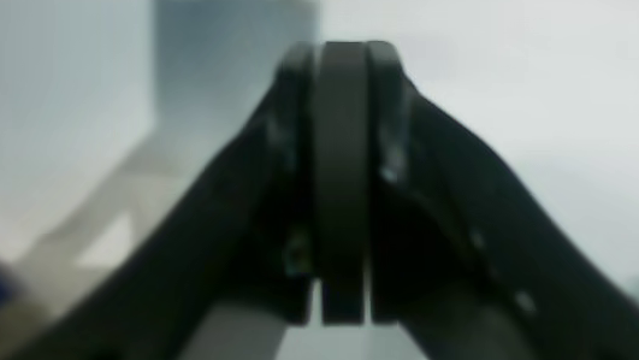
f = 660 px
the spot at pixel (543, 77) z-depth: 13.4 cm.
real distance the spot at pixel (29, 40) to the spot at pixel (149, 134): 3.5 cm.
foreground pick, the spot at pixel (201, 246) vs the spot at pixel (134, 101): The spot at pixel (201, 246).
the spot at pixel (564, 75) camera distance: 13.3 cm.
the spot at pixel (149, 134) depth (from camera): 15.9 cm.
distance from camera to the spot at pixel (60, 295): 17.9 cm.
